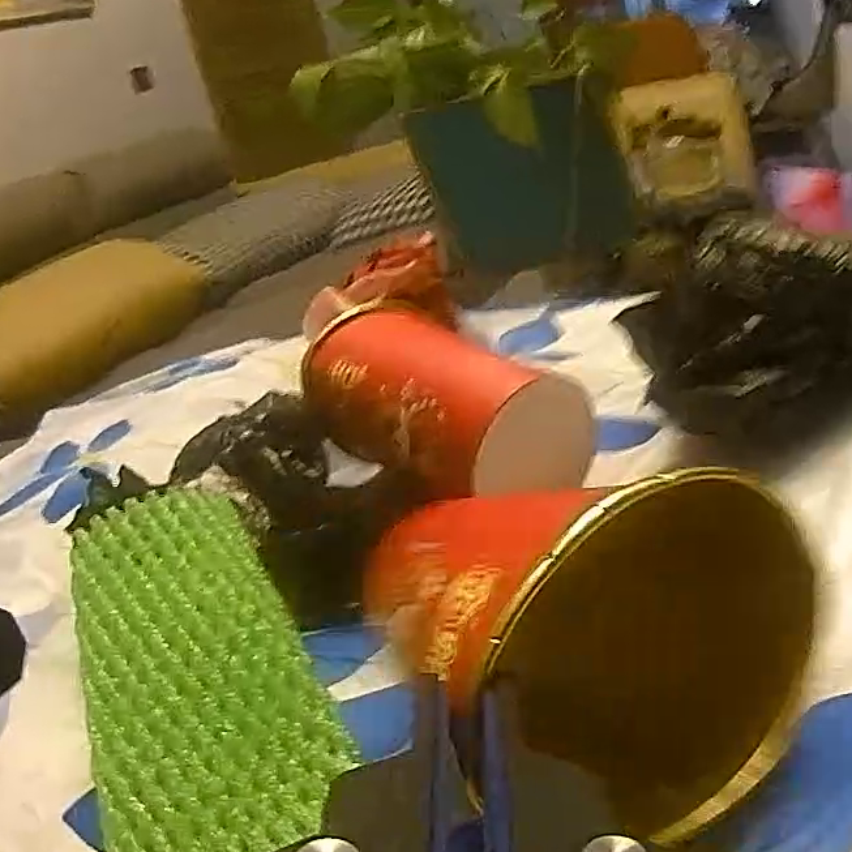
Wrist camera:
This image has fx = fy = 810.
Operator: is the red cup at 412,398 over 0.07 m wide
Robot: no
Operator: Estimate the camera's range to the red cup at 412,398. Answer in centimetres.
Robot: Roughly 24.6 cm from the viewpoint.
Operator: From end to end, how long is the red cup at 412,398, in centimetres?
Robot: It comes to about 10.4 cm.
